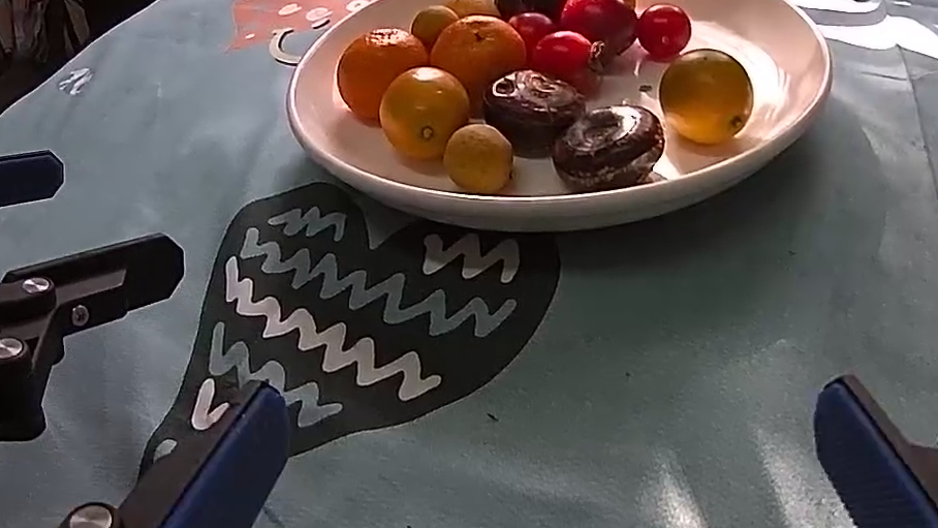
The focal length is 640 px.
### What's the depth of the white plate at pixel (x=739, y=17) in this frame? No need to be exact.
about 34 cm

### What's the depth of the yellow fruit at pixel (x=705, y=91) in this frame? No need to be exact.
about 24 cm

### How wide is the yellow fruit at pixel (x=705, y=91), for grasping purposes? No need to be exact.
about 4 cm

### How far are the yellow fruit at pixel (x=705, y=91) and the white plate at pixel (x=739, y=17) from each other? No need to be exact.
about 12 cm

